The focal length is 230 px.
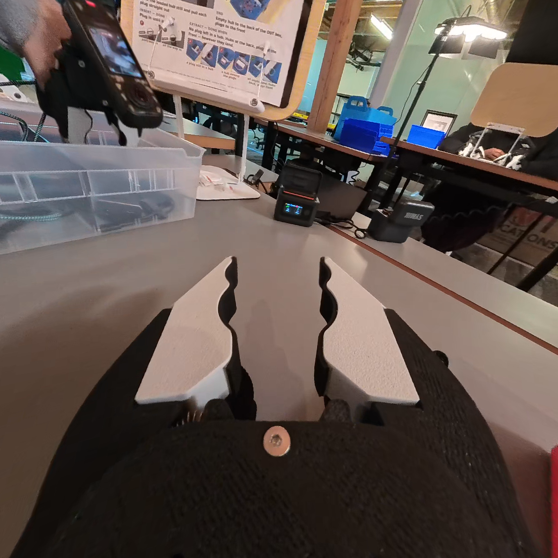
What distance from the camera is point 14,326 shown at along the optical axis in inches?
6.81

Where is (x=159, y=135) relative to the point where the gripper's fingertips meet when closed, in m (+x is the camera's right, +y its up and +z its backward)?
(-0.185, 0.210, -0.211)

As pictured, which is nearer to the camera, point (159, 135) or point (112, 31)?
point (112, 31)

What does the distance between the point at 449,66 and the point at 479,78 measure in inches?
14.34

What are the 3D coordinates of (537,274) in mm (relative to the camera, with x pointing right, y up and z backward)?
(1540, 29, -1396)

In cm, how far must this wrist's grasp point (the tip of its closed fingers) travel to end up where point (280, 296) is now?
11.8

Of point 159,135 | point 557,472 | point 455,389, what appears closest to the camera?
point 455,389

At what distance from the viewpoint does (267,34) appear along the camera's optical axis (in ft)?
1.284

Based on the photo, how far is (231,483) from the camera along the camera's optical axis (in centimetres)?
4.4

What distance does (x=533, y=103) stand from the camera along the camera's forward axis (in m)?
1.022

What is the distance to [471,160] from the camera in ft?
3.895

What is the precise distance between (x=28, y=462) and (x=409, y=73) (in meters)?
4.347

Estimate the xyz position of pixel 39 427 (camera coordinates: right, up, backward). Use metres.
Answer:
(-0.133, -0.083, -0.130)

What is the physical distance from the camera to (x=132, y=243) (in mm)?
285

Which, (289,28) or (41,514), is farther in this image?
(289,28)

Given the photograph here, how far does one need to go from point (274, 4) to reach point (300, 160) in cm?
232.5

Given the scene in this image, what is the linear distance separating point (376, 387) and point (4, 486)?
0.177 m

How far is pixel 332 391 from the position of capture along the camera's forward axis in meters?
0.072

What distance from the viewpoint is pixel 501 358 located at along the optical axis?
0.262m

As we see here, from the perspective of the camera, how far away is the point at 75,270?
0.756ft

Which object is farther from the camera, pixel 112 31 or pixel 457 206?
pixel 457 206

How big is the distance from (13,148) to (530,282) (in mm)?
2138

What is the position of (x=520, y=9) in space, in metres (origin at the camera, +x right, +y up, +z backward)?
(2.435, 2.723, -2.365)

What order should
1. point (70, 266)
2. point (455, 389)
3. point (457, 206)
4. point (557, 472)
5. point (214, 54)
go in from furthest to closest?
point (457, 206)
point (214, 54)
point (70, 266)
point (557, 472)
point (455, 389)

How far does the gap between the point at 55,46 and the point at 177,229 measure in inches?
8.54

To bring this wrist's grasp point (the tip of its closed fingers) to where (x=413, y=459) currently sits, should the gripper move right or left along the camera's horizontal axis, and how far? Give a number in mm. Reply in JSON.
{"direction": "right", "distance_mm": 27}

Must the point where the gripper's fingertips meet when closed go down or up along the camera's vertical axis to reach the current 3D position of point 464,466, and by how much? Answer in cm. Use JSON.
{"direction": "down", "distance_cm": 5.3}
